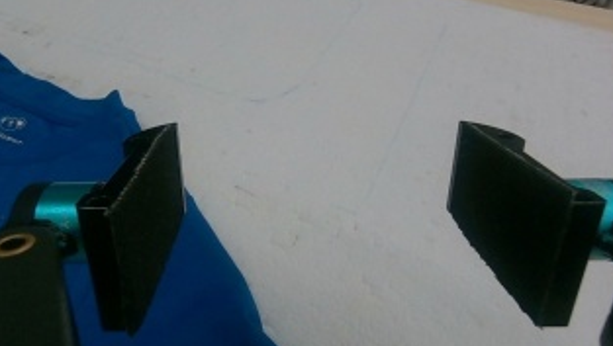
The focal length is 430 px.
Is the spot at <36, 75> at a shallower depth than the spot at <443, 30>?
Yes

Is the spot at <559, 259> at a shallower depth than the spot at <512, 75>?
Yes

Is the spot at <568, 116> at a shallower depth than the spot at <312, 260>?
No

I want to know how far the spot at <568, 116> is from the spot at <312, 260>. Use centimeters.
19.0 centimetres

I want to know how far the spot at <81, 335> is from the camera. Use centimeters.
17.0 centimetres

